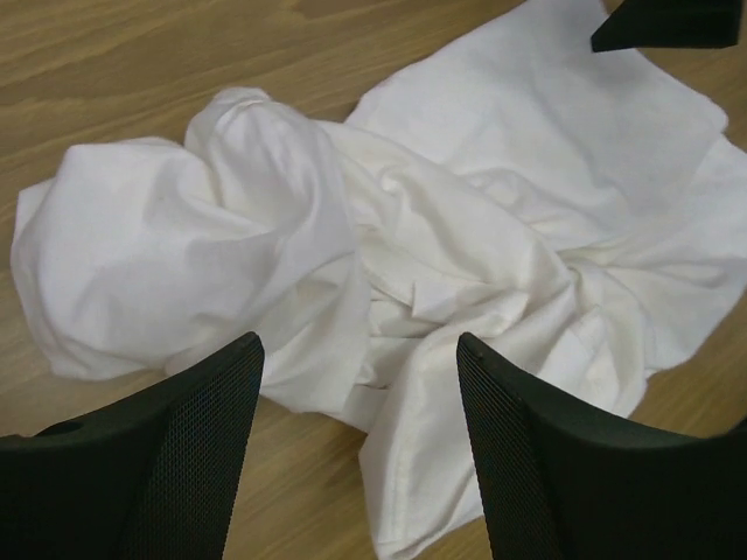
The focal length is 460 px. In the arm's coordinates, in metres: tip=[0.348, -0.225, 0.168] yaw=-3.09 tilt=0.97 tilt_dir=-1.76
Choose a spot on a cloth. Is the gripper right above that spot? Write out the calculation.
Cloth: at (532, 193)
Going straight down, the gripper lands at: (306, 331)
Error right in the picture ~ 0.162 m
Error up in the picture ~ 0.092 m
Picture right, in the arm's axes = (cos(yaw), sin(yaw)) = (cos(-3.09), sin(-3.09)) = (-0.999, -0.052)
Picture up, in the arm's axes = (-sin(yaw), cos(yaw)) = (0.052, -0.999)
Move = error right * picture right + error up * picture up = 0.162 * (-0.999, -0.052) + 0.092 * (0.052, -0.999) = (-0.157, -0.100) m
Goal = tip + move = (0.348, -0.225) + (-0.157, -0.100) = (0.191, -0.325) m
Distance to move = sqrt((-0.157)**2 + (-0.100)**2) = 0.186 m
Lined up (within 0.02 m)? 0.186 >= 0.02, so no
